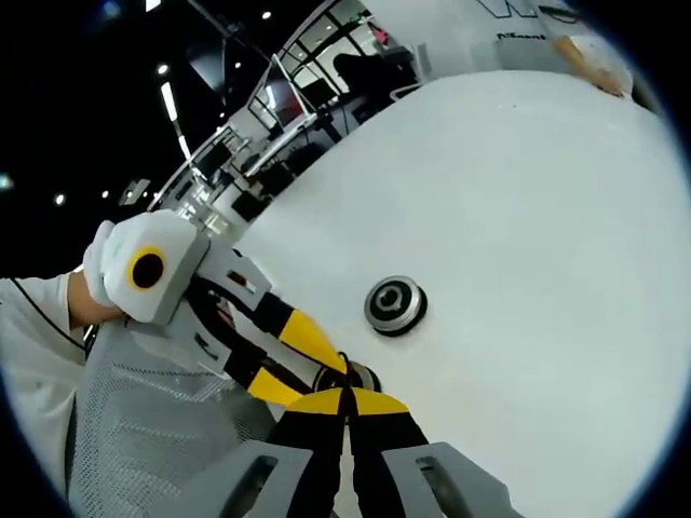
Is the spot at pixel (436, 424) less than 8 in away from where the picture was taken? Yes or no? yes
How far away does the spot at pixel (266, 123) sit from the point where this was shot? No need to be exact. The range from the camera to the spot at pixel (266, 123) is 417 cm.
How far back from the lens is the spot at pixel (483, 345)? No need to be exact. Along the camera's viewing axis, the spot at pixel (483, 345) is 12 cm out.
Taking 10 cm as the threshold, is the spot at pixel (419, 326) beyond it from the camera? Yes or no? yes
